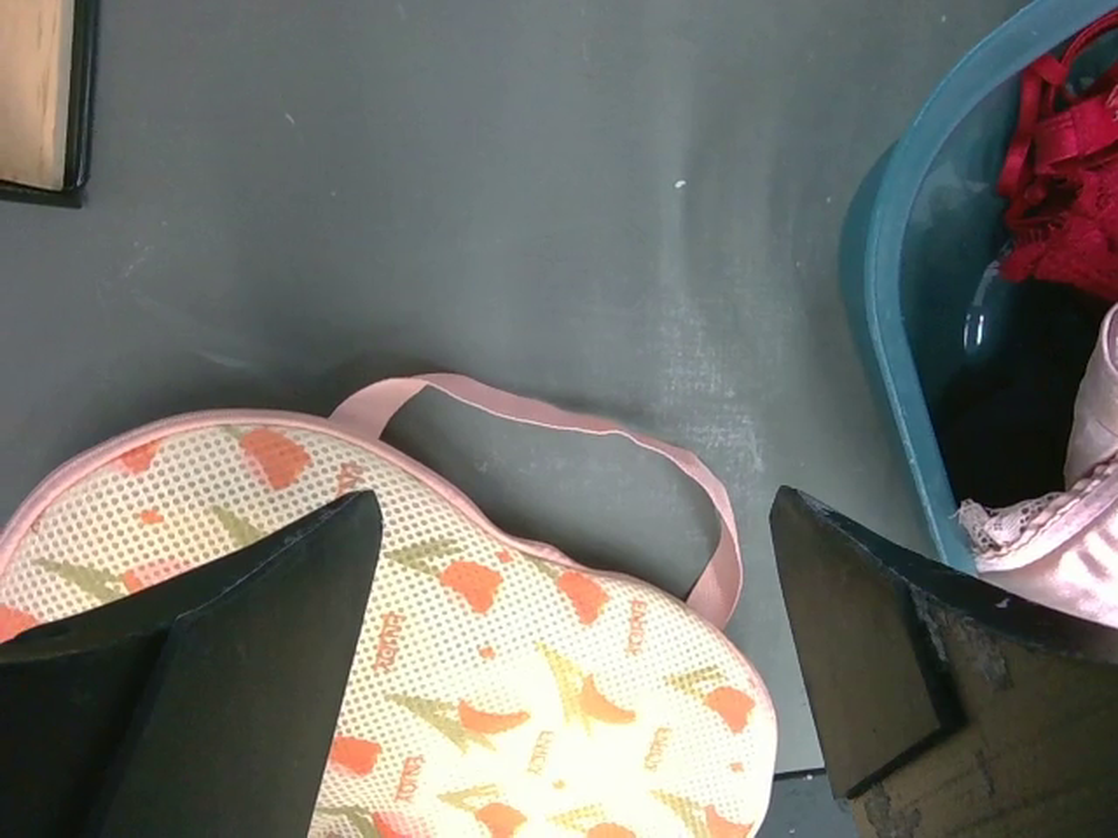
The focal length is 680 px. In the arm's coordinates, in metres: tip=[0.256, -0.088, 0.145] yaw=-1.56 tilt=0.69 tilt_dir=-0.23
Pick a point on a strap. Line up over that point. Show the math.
Strap: pixel (580, 423)
Going straight down, the gripper lands at: (516, 403)
Gap right in the image ≈ 0.026 m
Gap up in the image ≈ -0.009 m
Image right, in the arm's axes = (cos(yaw), sin(yaw)) = (cos(-1.56), sin(-1.56)) = (0.011, -1.000)
Image up, in the arm's axes = (-sin(yaw), cos(yaw)) = (1.000, 0.011)
Move = gap right * image right + gap up * image up = 0.026 * (0.011, -1.000) + (-0.009) * (1.000, 0.011) = (-0.009, -0.026) m
New position = tip + move = (0.256, -0.088) + (-0.009, -0.026) = (0.247, -0.114) m
Length of the move = sqrt((-0.009)^2 + (-0.026)^2) = 0.028 m
Already lined up (within 0.02 m)? 0.028 >= 0.02, so no
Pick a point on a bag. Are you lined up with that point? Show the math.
Bag: pixel (523, 697)
Going straight down, the gripper lands at: (516, 403)
Gap right in the image ≈ -0.004 m
Gap up in the image ≈ -0.107 m
Image right, in the arm's axes = (cos(yaw), sin(yaw)) = (cos(-1.56), sin(-1.56)) = (0.011, -1.000)
Image up, in the arm's axes = (-sin(yaw), cos(yaw)) = (1.000, 0.011)
Move = gap right * image right + gap up * image up = -0.004 * (0.011, -1.000) + (-0.107) * (1.000, 0.011) = (-0.107, 0.003) m
New position = tip + move = (0.256, -0.088) + (-0.107, 0.003) = (0.149, -0.085) m
Length of the move = sqrt((-0.107)^2 + 0.003^2) = 0.107 m
Lined up (within 0.02 m)? 0.107 >= 0.02, so no
